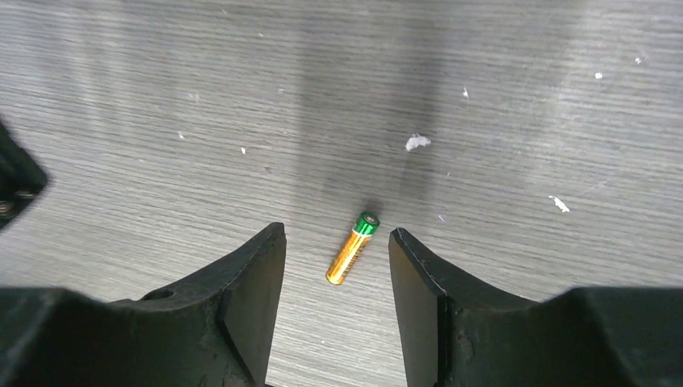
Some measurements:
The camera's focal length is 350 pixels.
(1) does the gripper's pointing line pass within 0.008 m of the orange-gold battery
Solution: No
